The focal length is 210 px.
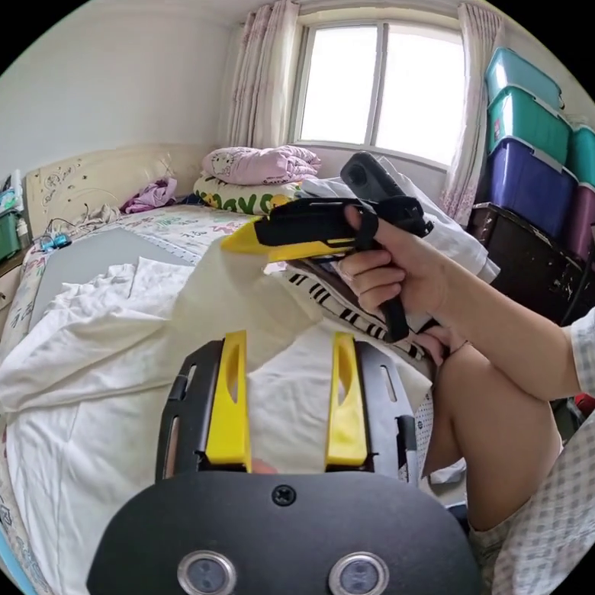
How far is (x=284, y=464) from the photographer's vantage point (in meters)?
0.152

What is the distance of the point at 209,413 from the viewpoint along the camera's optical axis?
2.61 inches

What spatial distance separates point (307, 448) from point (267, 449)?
38mm

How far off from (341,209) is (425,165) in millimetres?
1630

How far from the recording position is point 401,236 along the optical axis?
0.168 meters

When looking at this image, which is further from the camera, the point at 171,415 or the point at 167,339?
the point at 167,339

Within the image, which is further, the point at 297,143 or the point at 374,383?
the point at 297,143

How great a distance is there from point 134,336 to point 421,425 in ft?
1.364

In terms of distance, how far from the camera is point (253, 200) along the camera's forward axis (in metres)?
1.265

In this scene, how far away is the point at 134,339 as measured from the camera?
252 millimetres

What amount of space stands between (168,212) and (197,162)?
102.1 cm

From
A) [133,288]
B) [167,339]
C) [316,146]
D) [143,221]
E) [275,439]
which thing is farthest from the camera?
[316,146]

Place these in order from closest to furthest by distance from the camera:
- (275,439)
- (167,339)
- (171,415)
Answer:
(171,415)
(275,439)
(167,339)

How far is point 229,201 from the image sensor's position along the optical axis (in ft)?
4.450

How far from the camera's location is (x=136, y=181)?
1435 mm

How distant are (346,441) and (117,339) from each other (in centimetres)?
33.7

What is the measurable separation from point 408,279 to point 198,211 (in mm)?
1465

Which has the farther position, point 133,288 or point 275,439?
point 133,288

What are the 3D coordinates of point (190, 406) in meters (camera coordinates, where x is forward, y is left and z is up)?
(0.068, 0.041, -0.041)

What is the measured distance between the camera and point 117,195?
130.8 centimetres

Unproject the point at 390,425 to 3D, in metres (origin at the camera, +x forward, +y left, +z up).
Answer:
(0.065, -0.035, -0.045)

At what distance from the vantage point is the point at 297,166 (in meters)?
1.235

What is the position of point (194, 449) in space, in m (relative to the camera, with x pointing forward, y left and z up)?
(0.053, 0.034, -0.049)
